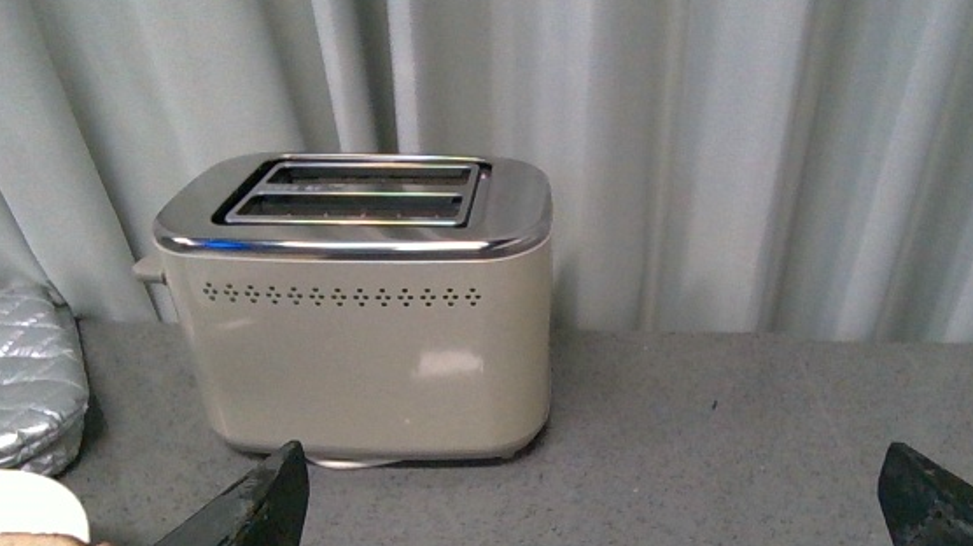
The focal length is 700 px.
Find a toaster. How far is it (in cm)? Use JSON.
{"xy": [364, 296], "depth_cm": 42.0}
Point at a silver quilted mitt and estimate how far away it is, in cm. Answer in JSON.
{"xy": [25, 392], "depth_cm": 51.0}
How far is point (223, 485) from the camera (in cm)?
48.6
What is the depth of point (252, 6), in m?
0.532
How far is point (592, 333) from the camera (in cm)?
65.6
